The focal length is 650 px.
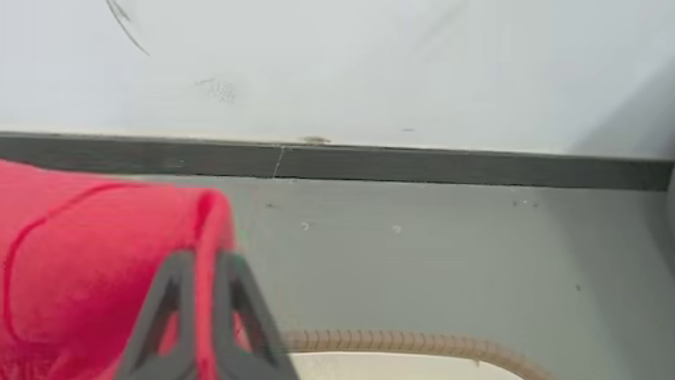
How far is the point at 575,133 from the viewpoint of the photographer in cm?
68.6

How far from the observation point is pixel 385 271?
0.60 metres

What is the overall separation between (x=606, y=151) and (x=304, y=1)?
38.8 centimetres

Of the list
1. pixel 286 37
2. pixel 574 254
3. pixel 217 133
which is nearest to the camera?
pixel 286 37

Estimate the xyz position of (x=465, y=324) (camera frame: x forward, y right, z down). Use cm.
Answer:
(59.3, 10.8, 11.7)

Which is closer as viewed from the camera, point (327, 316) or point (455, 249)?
point (327, 316)

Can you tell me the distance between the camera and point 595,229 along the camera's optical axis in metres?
0.71

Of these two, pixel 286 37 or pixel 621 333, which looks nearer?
pixel 286 37

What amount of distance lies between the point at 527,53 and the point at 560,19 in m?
0.04

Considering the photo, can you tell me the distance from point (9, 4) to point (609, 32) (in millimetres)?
481

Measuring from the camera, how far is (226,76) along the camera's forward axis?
0.53 metres

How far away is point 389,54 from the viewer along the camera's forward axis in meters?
0.55

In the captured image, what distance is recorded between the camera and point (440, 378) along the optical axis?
404 millimetres

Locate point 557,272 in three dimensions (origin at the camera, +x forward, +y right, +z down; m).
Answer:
(0.662, 0.205, 0.080)

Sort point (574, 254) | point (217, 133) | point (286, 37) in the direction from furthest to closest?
point (574, 254), point (217, 133), point (286, 37)

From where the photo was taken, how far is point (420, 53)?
55.7 cm

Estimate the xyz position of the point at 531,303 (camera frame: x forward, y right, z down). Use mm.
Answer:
(630, 172, 104)

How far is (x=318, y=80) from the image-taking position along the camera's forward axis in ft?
1.83

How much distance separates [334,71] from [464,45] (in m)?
0.11

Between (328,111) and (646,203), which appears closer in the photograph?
(328,111)

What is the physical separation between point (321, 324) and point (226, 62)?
0.23 metres

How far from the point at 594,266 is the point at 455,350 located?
344mm

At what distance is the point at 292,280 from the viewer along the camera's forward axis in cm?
56.9
